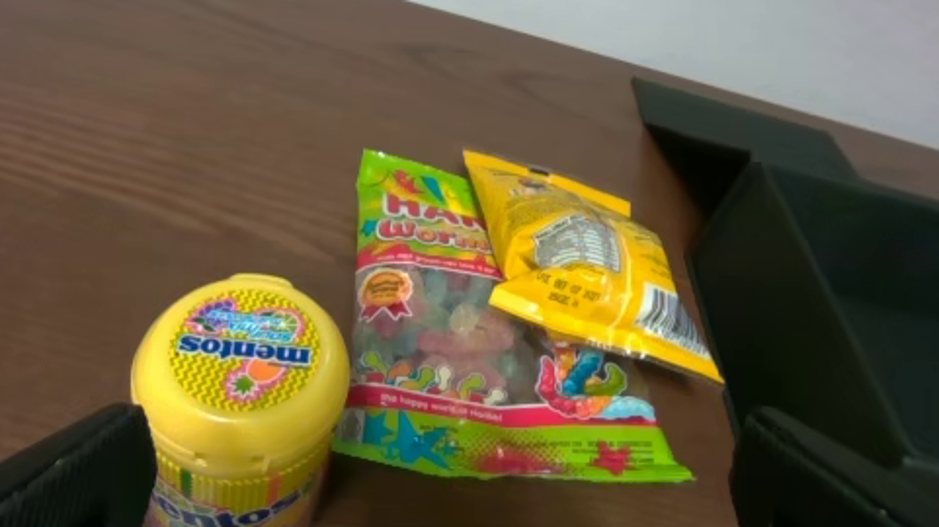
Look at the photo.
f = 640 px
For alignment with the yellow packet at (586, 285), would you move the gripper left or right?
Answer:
Right
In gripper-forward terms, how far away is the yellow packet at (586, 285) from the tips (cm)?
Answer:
About 16.2 cm
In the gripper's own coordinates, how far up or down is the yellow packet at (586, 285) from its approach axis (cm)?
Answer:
7.5 cm down
